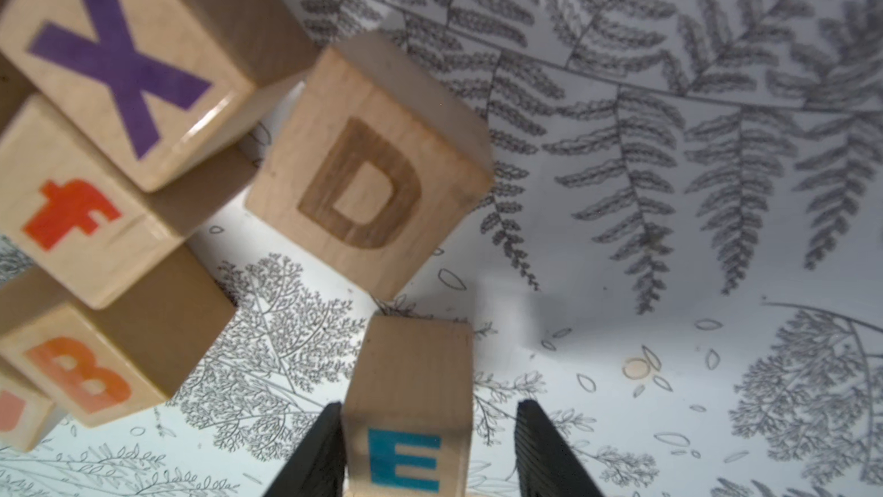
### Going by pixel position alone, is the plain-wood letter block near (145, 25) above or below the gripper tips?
above

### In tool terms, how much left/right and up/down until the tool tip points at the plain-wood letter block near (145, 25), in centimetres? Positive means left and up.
(3.9, 8.5)

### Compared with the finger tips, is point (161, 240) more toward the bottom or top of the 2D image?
top

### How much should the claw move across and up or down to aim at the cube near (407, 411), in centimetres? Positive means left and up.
(0.5, 1.3)

